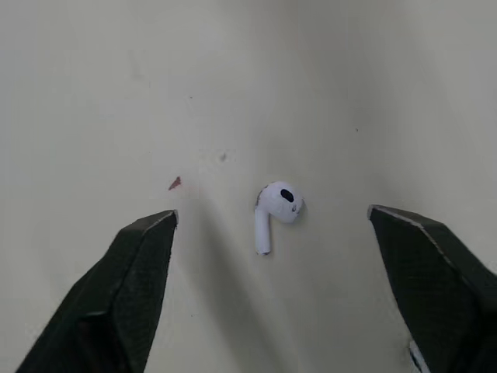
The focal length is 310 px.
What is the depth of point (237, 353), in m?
0.127
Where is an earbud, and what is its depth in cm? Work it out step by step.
Pixel: (276, 203)
Opposite edges: (254, 235), (292, 187)
Apparent span = sqrt((292 - 254)^2 + (235 - 187)^2) = 61 px
True span ≈ 2.5 cm
Distance = focal length * true span / apparent span = 310 * 2.5 / 61 = 12.7 cm
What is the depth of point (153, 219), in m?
0.090
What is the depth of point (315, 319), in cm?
12.5
